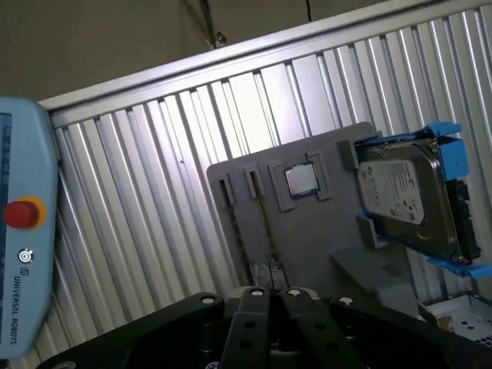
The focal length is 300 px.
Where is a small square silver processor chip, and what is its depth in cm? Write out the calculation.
Pixel: (301, 176)
Edge pixels: (298, 165), (305, 194)
Size in the image = √((305 - 298)² + (194 - 165)²) = 30 px
Actual size ≈ 3.5 cm
Depth = focal length · actual size / size in the image = 300 · 3.5 / 30 = 35.0 cm
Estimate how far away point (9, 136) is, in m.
0.328
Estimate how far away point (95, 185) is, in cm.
36.5
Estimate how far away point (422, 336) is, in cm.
8.7
